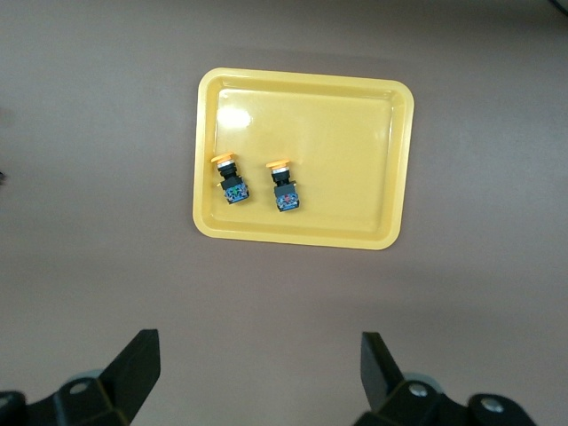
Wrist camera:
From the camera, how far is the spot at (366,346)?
About 0.136 m.

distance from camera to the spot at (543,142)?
0.556 m or so.

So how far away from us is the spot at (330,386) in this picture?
Roughly 0.612 m.

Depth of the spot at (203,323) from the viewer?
Looks like 0.604 m.

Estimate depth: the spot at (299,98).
About 0.556 m.

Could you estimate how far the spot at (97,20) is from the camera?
The camera is 0.547 m from the spot at (97,20).

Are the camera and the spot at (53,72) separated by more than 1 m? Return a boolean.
false

